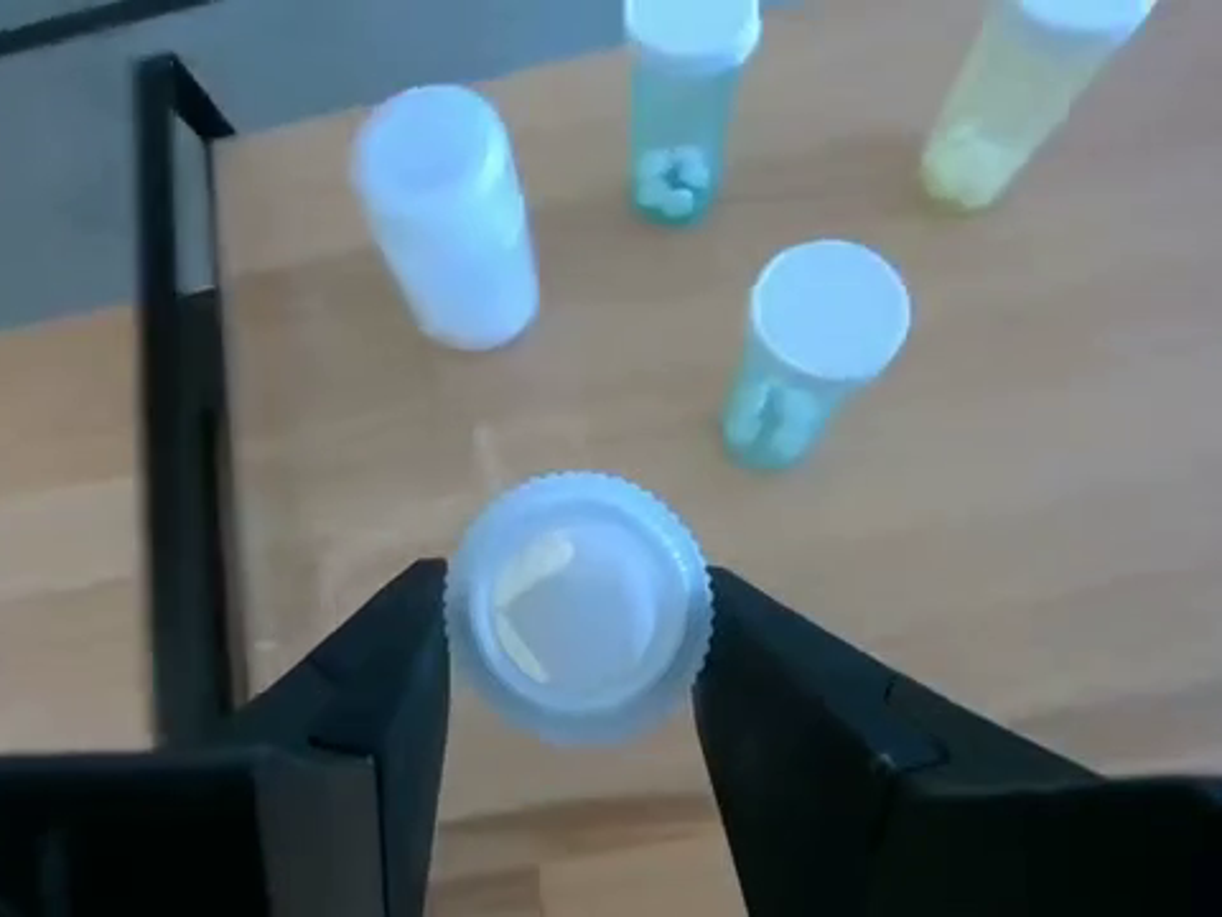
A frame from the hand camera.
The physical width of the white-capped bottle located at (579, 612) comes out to 3.1 centimeters.
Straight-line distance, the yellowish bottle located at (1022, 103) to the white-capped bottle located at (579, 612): 15.8 centimeters.
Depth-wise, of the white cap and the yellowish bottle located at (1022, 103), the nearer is the white cap.
